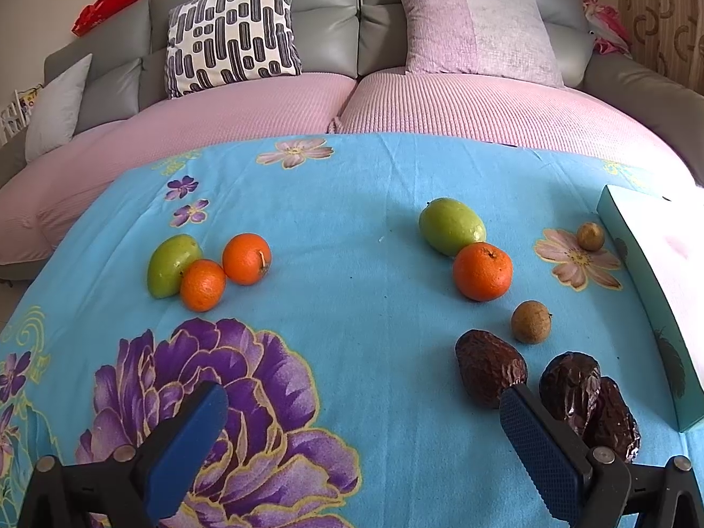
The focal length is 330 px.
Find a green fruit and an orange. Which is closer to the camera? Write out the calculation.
Green fruit: pixel (449, 226), depth ≈ 21.5 cm
Orange: pixel (481, 266), depth ≈ 18.8 cm
Depths: 18.8 < 21.5
Closer to the camera: orange
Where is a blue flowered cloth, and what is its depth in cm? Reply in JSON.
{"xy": [354, 476], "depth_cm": 13.4}
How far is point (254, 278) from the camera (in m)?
0.216
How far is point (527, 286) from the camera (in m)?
0.209
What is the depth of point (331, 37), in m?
0.738
